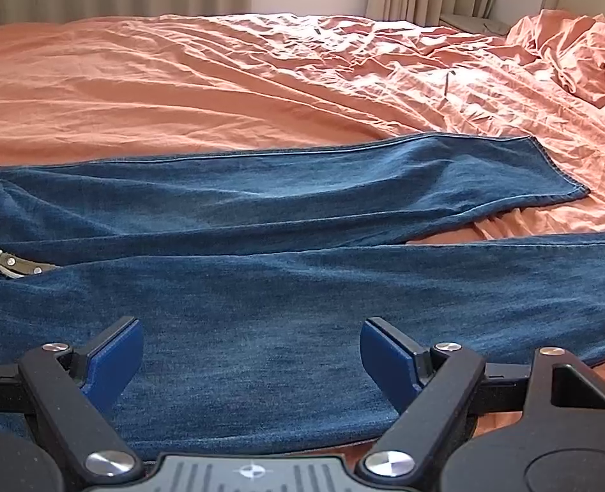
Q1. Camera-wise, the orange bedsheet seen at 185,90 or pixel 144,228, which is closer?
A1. pixel 144,228

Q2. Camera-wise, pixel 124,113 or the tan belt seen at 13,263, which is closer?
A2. tan belt seen at 13,263

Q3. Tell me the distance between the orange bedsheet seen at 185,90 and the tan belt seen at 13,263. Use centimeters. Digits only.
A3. 44.0

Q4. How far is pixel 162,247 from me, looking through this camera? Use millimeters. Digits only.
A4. 453

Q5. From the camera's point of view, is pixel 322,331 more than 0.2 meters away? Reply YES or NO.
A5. YES.

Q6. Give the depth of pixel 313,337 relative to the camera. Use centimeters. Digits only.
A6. 39.8

